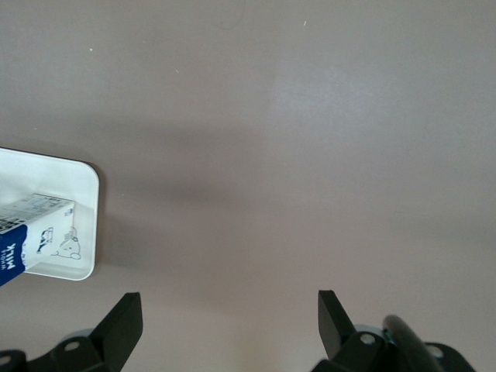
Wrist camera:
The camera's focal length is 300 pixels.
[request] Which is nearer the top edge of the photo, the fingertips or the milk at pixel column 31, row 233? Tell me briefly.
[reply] The milk at pixel column 31, row 233 is closer to the top edge than the fingertips.
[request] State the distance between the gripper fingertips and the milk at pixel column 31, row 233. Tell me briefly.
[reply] About 39 cm from the milk at pixel column 31, row 233.
